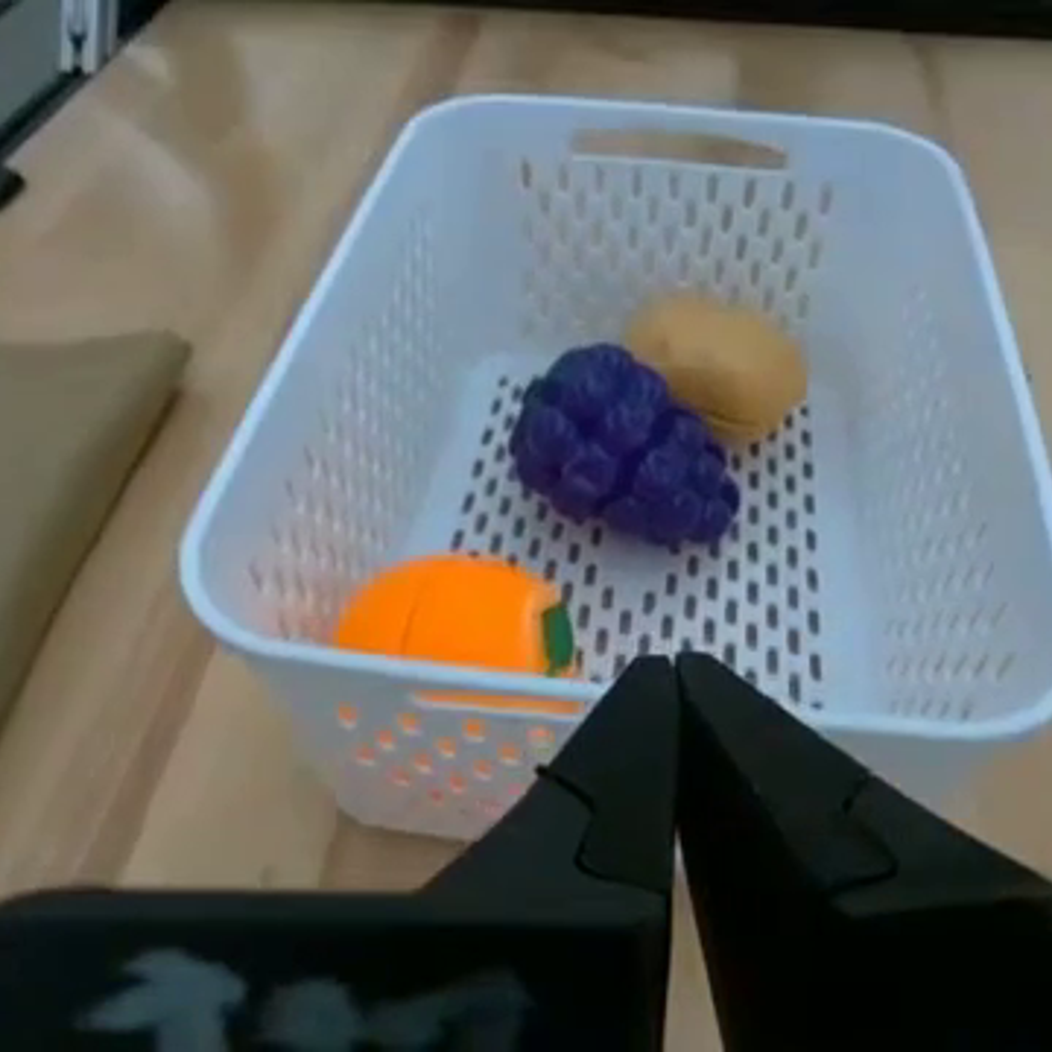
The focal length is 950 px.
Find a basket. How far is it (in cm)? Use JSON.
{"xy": [881, 597], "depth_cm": 24.3}
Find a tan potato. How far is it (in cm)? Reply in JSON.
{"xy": [726, 355], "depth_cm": 26.8}
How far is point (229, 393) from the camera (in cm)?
31.0
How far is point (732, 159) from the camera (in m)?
0.27
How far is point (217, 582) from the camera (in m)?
0.16
